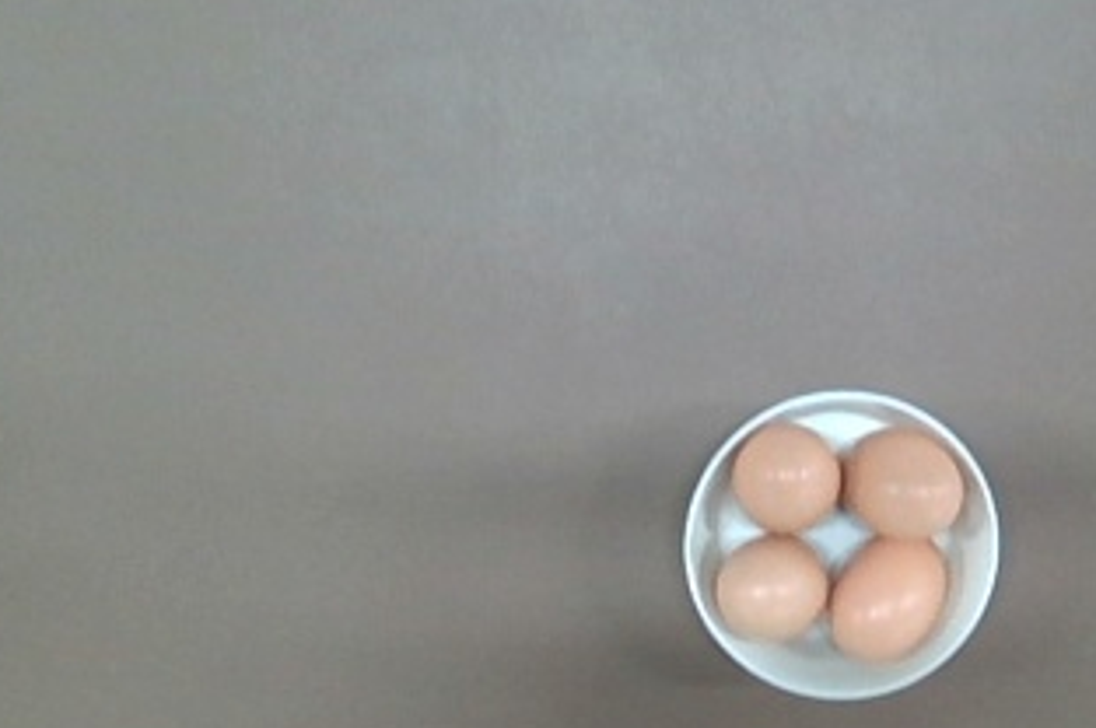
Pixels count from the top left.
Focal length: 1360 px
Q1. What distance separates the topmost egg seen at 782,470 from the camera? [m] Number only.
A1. 0.508

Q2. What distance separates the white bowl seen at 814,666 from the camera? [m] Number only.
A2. 0.534

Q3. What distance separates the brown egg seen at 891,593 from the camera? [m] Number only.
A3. 0.517

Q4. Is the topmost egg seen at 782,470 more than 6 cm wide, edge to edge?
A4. no

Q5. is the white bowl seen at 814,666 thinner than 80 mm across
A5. no

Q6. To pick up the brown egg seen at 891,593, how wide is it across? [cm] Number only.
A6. 4.3

